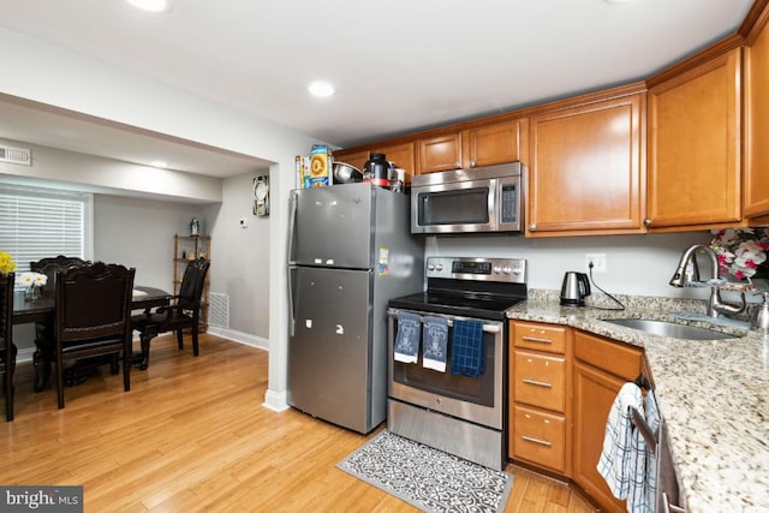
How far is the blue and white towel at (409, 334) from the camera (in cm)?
221.9
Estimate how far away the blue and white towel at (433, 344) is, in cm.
210.0
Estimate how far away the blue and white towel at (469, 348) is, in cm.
197.7
